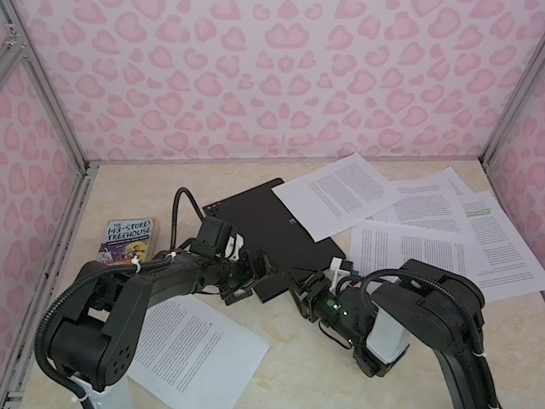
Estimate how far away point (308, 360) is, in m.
0.872
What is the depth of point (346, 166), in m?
1.231
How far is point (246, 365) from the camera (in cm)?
86.8
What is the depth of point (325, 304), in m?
0.863
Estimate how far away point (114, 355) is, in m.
0.491
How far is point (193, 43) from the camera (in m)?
0.996
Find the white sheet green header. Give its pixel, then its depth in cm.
(504, 254), 103.0 cm
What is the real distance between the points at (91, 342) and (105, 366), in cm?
3.2
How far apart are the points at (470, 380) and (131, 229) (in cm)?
78.8
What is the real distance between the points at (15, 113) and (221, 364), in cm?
72.5
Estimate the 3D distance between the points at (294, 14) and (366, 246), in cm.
57.0
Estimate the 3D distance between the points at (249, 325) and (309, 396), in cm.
18.8
